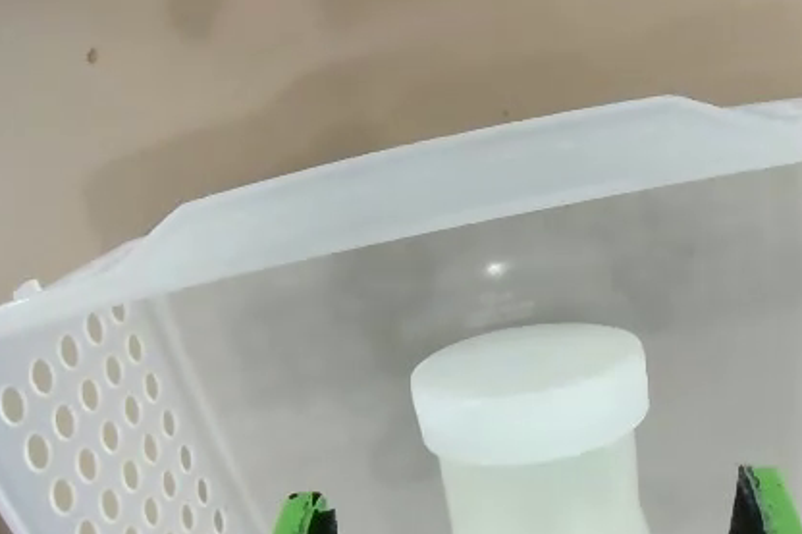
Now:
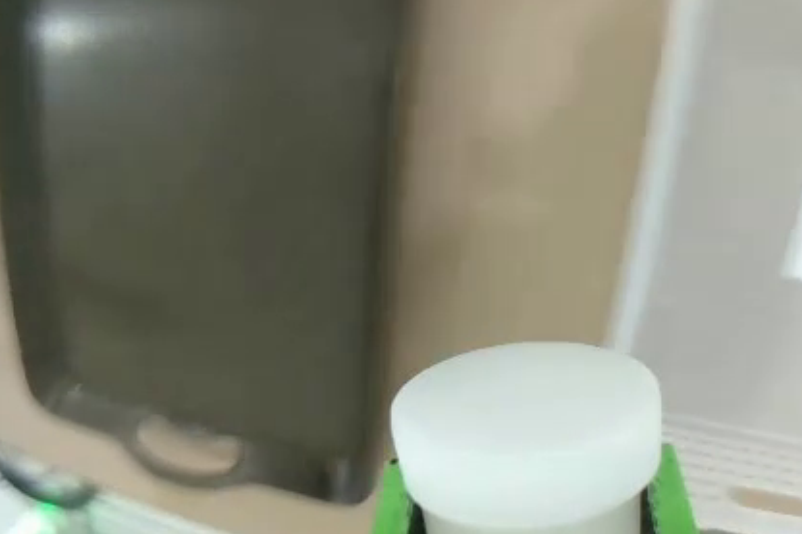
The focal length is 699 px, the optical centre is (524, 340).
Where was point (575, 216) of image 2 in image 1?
out of view
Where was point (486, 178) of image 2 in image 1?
out of view
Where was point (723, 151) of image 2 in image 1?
hidden
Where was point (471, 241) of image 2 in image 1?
out of view
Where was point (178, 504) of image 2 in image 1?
out of view
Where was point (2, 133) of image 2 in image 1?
out of view
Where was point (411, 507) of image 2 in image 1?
on the gripper
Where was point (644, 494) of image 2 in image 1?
on the gripper
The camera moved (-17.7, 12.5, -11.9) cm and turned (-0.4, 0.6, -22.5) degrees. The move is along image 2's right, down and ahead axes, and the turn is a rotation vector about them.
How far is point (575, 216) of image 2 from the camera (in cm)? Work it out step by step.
Same point in image 1: out of view, so can't triangulate
Estimated depth ≈ 35.2 cm
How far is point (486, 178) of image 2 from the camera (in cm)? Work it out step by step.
Same point in image 1: out of view, so can't triangulate
Estimated depth ≈ 35.0 cm
